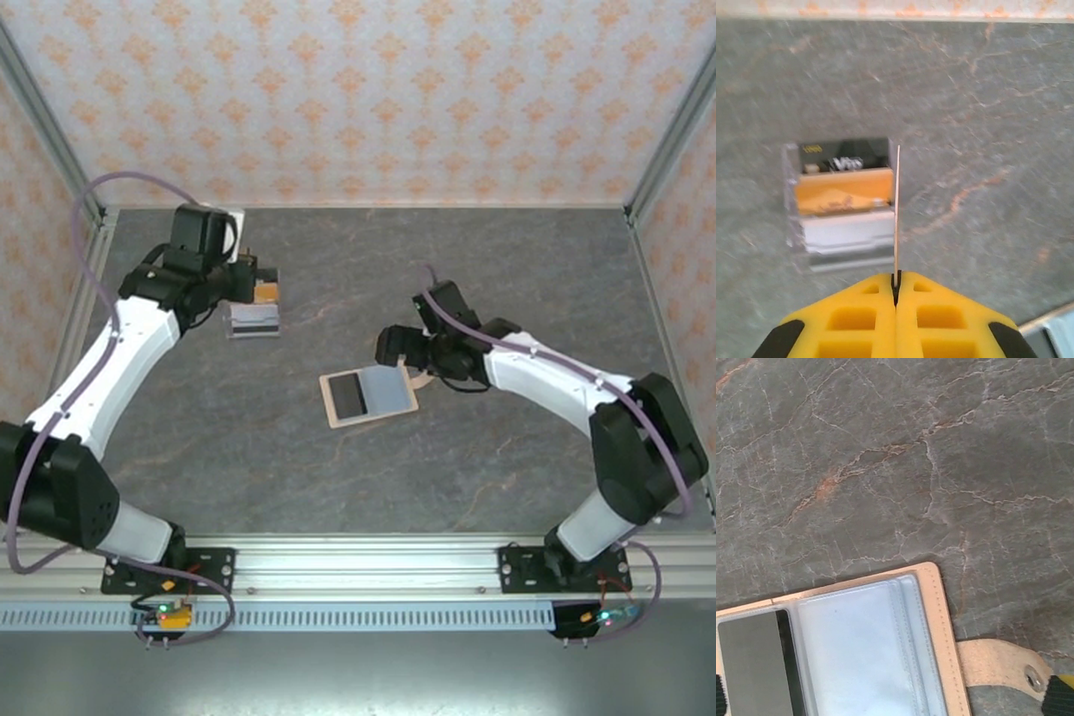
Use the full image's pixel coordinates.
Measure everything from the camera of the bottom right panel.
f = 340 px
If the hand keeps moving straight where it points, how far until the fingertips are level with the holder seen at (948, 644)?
The forward offset of the holder seen at (948, 644) from the gripper's fingertips along the tool axis is 2.4 inches.
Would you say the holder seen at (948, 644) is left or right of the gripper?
From the hand's current position, the holder seen at (948, 644) is to the right.
